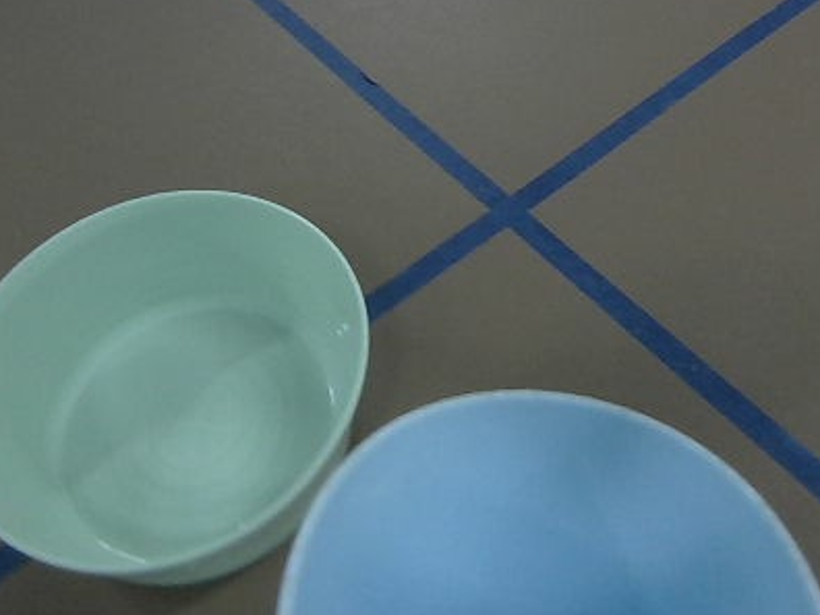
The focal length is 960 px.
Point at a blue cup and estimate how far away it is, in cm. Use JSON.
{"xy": [558, 539], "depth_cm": 18.0}
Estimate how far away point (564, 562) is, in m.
0.18
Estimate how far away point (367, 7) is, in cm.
44.5
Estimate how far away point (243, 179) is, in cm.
37.7
